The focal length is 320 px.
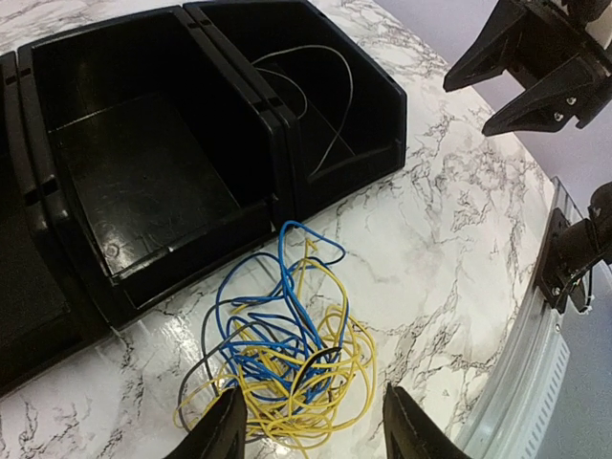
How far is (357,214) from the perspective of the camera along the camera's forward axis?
0.258 m

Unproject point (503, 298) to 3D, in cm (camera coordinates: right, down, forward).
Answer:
(19.7, 6.5, 28.8)

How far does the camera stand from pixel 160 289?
146 millimetres

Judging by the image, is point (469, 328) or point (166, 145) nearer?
point (166, 145)

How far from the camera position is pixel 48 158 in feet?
0.350

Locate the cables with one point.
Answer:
(287, 359)

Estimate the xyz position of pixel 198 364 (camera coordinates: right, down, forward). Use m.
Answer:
(-0.066, 0.075, 0.170)

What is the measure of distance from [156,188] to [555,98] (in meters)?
0.257

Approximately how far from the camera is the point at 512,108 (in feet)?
0.493

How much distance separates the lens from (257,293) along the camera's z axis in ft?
0.662

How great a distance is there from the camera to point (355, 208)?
260 mm

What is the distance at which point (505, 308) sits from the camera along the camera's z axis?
0.931 ft

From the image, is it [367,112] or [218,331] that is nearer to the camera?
[218,331]

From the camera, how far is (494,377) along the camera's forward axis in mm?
246

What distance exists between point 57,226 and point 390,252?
0.741ft

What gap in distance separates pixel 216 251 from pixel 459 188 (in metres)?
0.277

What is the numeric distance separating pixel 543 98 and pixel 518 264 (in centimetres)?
24.0

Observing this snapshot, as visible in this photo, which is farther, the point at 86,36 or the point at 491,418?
the point at 491,418

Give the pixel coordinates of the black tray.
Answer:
(249,206)
